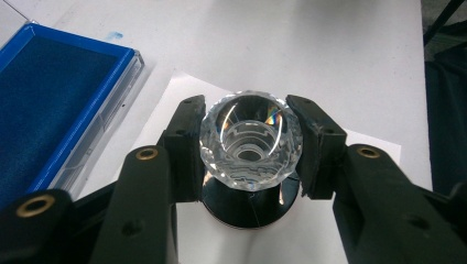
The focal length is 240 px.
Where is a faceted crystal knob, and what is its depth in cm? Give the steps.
Position in the image: (250, 135)
Edge pixels: (251, 91), (251, 190)
Size in the image = 190 - 91 = 99 px
True size ≈ 3.8 cm
Distance = focal length × true size / size in the image = 240 × 3.8 / 99 = 9.2 cm
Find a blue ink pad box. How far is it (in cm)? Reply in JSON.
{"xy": [71, 74], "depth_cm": 15.0}
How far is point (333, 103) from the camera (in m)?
0.157
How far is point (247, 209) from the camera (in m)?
0.109
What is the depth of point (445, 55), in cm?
25.6
